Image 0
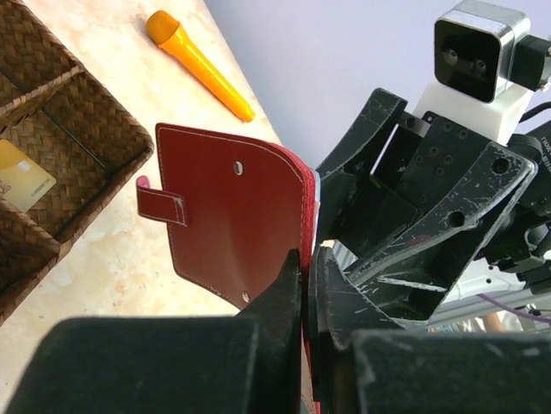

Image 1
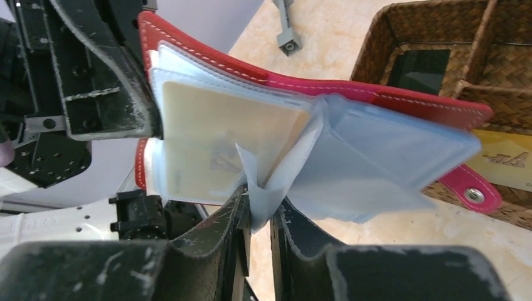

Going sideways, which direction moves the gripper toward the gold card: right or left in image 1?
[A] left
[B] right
[B]
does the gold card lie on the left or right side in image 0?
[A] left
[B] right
[A]
